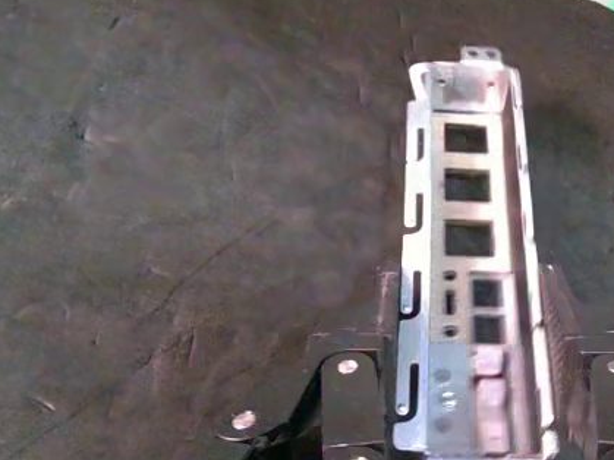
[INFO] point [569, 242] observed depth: 22 centimetres
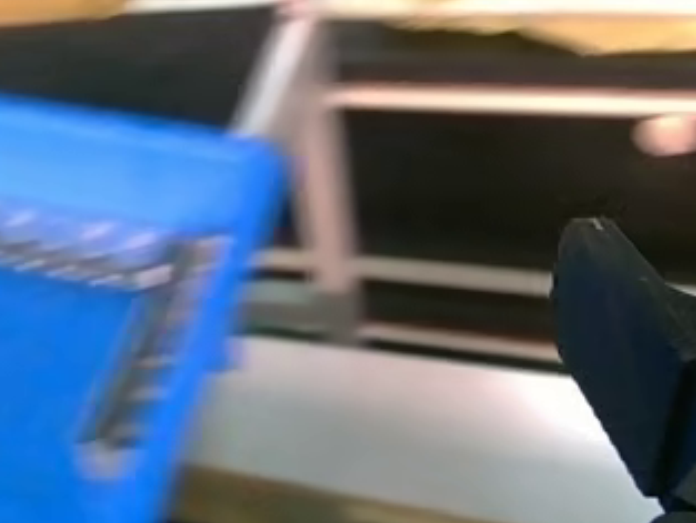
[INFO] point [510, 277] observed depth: 119 centimetres
